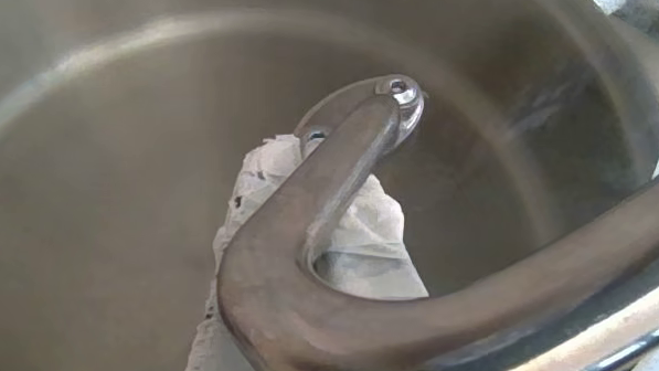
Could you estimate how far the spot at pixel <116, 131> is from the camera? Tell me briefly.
About 0.361 m.
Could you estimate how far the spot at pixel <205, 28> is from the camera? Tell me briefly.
About 0.372 m.
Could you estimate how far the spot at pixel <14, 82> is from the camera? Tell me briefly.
About 0.349 m.
